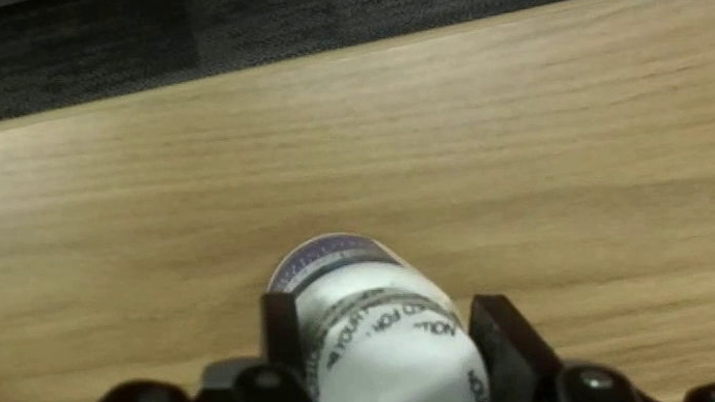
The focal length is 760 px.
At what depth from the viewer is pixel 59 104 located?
4.096 ft

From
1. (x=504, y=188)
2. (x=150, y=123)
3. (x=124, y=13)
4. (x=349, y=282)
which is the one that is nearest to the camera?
(x=349, y=282)

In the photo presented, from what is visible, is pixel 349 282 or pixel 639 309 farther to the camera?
pixel 639 309

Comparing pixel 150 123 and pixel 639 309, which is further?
pixel 639 309

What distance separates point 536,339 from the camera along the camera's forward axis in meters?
0.149

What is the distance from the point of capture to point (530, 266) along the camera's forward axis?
9.65 inches

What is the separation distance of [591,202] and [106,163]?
5.82 inches

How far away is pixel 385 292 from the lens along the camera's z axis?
0.163m

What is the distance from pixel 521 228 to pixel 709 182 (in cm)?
5.9

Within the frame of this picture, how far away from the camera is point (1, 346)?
8.68 inches

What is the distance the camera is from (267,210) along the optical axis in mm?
229

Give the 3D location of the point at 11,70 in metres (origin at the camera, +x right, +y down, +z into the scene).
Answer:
(-0.583, -0.222, 1.230)

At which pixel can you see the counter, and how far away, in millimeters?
(49, 275), 220 millimeters

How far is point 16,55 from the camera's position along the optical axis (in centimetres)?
122.8

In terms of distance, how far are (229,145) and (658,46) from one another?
130 millimetres

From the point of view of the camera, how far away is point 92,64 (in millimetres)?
1251

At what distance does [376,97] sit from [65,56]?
3.764ft

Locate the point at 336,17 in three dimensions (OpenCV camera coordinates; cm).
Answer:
(-3.9, -31.1, 131.3)

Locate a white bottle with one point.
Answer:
(400, 399)
